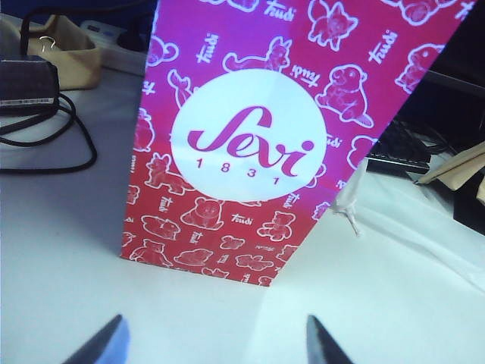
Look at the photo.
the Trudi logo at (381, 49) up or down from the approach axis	up
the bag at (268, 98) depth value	16.4 cm
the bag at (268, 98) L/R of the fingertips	right
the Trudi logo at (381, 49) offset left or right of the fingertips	right: 6.4 cm
